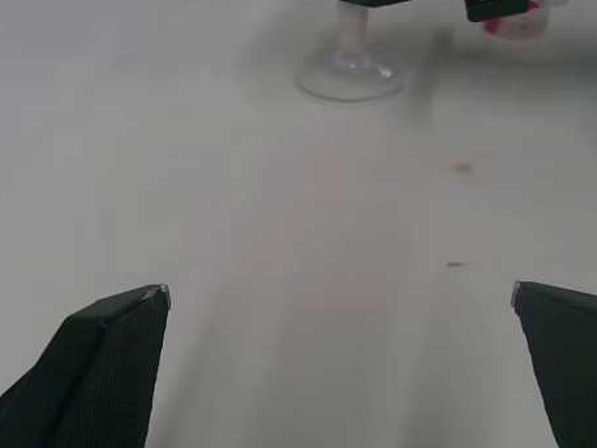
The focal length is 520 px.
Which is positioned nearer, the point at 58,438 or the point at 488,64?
the point at 58,438

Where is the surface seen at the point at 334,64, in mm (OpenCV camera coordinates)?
(22, -96, 315)

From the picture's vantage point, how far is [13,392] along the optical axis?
0.066m

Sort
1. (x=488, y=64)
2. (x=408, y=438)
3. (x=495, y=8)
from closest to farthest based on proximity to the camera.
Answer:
1. (x=408, y=438)
2. (x=495, y=8)
3. (x=488, y=64)

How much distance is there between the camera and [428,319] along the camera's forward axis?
19.3 centimetres

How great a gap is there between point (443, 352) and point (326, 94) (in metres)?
0.168

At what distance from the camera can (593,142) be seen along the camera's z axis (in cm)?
26.0

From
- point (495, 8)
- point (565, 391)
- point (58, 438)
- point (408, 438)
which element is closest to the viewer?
point (58, 438)

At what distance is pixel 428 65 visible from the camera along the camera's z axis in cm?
31.1

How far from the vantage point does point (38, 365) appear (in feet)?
0.224

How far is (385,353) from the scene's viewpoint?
7.29 inches

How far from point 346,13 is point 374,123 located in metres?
0.068

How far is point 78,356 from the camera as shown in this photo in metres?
0.069

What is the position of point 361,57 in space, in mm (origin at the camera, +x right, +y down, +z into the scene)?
(39, -101, 318)

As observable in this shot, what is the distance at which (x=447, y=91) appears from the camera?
0.966 ft

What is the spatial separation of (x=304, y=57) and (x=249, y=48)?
37 millimetres

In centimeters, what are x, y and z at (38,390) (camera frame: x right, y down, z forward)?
(-3.3, 2.1, 6.4)

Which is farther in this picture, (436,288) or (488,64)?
(488,64)

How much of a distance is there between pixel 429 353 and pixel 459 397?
1.9cm

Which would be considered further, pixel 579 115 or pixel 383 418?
pixel 579 115

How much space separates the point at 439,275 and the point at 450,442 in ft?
0.221

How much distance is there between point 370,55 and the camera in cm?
32.0

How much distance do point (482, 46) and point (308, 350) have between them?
0.777 feet
